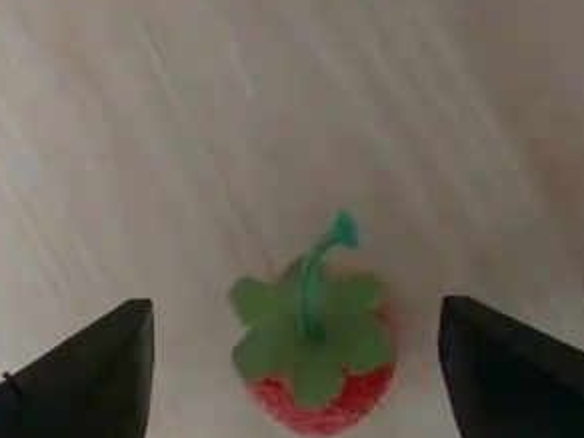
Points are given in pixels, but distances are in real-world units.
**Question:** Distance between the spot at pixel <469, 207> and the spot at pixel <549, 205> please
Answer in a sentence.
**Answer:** My estimate is 1.2 cm.

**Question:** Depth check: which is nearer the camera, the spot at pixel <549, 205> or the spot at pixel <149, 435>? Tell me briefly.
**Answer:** Should be the spot at pixel <549, 205>.

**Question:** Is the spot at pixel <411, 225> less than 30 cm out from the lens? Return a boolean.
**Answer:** True

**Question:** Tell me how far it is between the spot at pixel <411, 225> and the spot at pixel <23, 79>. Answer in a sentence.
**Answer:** It comes to 8.0 cm.

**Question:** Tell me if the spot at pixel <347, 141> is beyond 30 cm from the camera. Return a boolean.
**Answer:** False

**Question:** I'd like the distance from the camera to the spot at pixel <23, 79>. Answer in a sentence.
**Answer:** The spot at pixel <23, 79> sits about 12.4 cm away.

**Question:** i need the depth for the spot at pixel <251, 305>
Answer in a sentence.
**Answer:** The camera is 12.4 cm from the spot at pixel <251, 305>.

